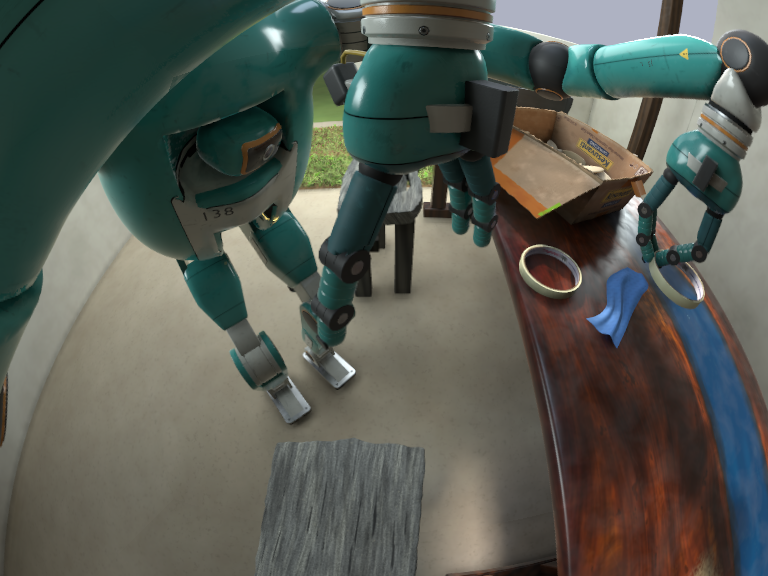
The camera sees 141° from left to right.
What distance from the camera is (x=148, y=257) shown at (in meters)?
1.56

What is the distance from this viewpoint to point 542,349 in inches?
11.24

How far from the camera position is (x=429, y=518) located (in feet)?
2.43

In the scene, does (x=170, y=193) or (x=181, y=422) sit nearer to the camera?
(x=170, y=193)

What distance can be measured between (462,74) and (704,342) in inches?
18.76

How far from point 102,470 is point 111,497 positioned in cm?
12.8

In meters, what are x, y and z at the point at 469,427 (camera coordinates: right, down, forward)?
(0.282, 0.460, 0.933)

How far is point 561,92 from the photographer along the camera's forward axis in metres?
0.33

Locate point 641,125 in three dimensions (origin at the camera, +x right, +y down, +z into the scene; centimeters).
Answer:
(164.3, -103.7, 131.4)

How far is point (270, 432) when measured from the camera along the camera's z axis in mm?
926

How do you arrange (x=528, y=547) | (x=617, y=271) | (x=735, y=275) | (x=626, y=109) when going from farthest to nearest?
(x=626, y=109) → (x=735, y=275) → (x=528, y=547) → (x=617, y=271)

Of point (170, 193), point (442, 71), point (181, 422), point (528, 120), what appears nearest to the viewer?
point (442, 71)

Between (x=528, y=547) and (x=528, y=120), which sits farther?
(x=528, y=547)

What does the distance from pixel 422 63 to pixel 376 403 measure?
102.5cm

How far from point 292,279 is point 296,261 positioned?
4.2 centimetres

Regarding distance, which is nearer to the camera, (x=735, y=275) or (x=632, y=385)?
(x=632, y=385)

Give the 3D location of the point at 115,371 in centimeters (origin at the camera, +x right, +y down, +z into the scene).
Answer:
(-125.0, 38.9, 103.6)

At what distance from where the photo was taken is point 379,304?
129.2cm

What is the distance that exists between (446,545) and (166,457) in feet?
3.25

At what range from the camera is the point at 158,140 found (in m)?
0.25

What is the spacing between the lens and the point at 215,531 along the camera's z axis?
2.209 ft

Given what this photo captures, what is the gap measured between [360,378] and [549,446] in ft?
2.91

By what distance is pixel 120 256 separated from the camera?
1.59 m
